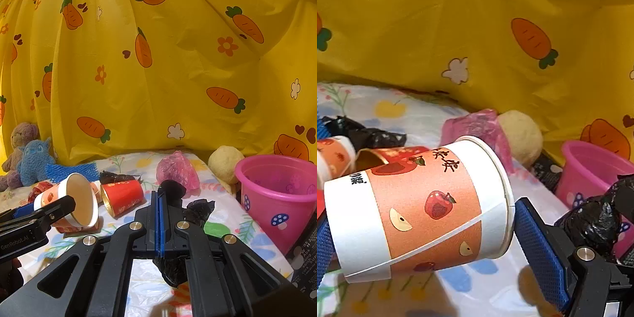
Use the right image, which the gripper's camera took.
Question: Is the surface at column 546, row 234 more than 200 mm from where the picture was taken? Format: JSON
Answer: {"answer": false}

Question: Please tell me the depth of the surface at column 502, row 286 as seen from the camera. Give it in millimetres. Format: JSON
Answer: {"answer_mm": 233}

Question: When you look at this picture and think about how far things are from the camera, which would you say is nearer, the surface at column 356, row 159 or the surface at column 409, row 46? Format: JSON
Answer: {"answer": "surface at column 356, row 159"}

